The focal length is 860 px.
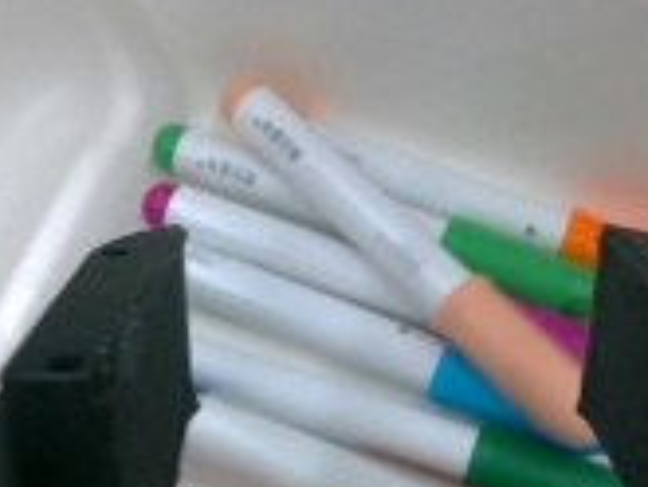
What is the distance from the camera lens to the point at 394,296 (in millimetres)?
224

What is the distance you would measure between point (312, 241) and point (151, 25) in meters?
0.077

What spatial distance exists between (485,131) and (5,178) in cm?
13.5

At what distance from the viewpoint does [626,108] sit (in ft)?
0.670

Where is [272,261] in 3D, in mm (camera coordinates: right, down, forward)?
(-14, 5, 232)

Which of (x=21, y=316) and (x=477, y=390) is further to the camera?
(x=21, y=316)

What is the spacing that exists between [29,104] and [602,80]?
159mm

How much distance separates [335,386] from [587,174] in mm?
87

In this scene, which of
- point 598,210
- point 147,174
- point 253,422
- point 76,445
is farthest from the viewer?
point 147,174

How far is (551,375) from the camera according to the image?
0.208m

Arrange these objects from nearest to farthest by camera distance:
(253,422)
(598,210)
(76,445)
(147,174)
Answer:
(76,445) → (253,422) → (598,210) → (147,174)

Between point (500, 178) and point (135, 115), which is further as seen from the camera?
point (135, 115)

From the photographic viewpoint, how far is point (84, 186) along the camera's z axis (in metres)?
0.255

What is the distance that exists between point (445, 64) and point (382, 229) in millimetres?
45

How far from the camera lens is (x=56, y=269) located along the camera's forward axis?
9.58 inches

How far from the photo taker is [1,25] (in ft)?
0.775

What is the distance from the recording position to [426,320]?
221 mm

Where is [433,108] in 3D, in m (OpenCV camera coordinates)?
(0.029, -0.035, 0.230)

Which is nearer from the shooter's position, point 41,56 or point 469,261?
point 469,261

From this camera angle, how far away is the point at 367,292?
0.226 metres

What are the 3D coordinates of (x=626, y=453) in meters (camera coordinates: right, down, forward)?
(0.037, 0.025, 0.100)

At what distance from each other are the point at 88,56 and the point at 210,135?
44 millimetres

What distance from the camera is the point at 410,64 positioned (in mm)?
222
